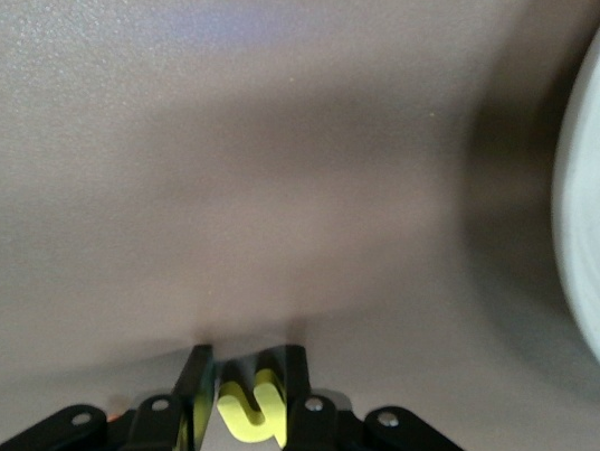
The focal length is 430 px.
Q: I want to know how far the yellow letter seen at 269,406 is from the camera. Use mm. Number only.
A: 151
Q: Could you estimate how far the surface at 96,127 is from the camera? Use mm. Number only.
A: 128
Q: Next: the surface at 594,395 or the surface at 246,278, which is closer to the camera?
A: surface at 246,278
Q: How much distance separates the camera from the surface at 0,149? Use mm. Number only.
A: 128
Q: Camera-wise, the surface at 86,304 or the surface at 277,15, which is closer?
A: surface at 277,15
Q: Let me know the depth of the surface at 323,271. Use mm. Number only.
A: 149
